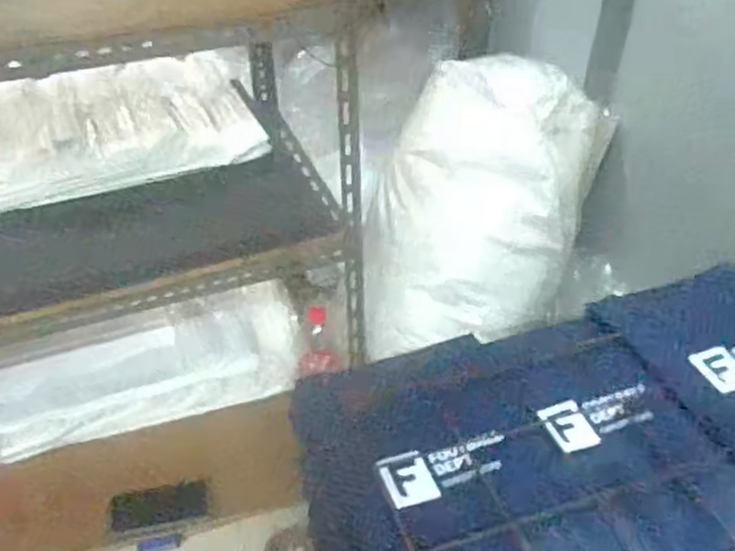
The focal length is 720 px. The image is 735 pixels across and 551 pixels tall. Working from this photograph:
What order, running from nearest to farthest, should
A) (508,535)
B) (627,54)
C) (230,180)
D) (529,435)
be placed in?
(508,535) → (529,435) → (230,180) → (627,54)

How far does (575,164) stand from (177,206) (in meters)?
0.706

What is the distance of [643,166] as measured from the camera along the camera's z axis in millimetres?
1488

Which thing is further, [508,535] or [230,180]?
[230,180]

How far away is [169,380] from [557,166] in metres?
0.857

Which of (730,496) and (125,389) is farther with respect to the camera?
(125,389)

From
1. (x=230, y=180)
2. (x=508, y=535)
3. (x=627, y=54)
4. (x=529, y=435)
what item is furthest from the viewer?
(x=627, y=54)

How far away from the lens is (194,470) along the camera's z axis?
1.560 m

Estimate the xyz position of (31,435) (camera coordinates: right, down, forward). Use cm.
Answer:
(-63.4, 30.3, 132.5)

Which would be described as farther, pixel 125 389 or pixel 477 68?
pixel 125 389

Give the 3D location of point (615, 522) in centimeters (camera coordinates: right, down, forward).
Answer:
(26.0, 26.0, 76.4)

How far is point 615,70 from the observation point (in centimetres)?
142.2

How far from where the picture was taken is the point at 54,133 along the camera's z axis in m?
1.202

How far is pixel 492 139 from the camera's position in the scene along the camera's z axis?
1.241 meters

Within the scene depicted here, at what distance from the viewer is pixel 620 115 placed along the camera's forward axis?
57.27 inches

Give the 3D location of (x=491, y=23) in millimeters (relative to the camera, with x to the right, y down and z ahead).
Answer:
(291, -595, 1712)

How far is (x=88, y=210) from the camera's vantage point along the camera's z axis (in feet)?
3.797

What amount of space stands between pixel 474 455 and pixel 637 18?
0.965 m

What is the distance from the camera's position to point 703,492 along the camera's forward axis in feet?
2.567

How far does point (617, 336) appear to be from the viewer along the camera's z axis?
949 millimetres

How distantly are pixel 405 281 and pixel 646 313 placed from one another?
1.438ft

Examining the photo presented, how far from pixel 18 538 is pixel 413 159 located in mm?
1083

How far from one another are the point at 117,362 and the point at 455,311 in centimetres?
68.3
